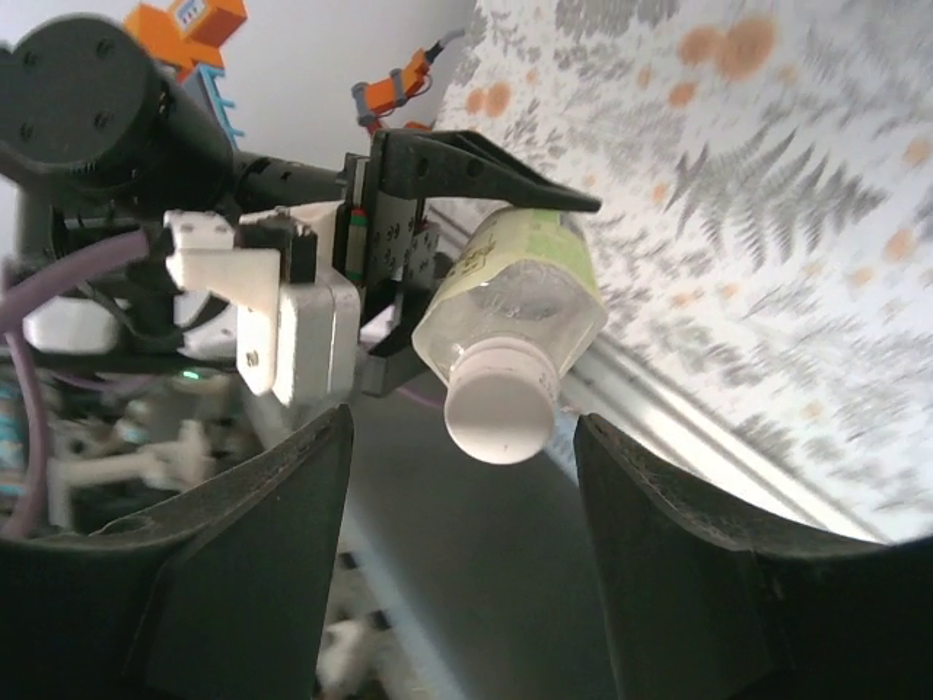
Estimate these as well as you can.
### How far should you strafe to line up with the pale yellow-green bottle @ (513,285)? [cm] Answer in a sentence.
The left/right gap between the gripper fingers and the pale yellow-green bottle @ (513,285) measures 1.5 centimetres to the right.

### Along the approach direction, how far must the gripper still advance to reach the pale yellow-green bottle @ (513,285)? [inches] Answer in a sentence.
The forward distance from the fingertips along the tool axis to the pale yellow-green bottle @ (513,285) is 1.9 inches.

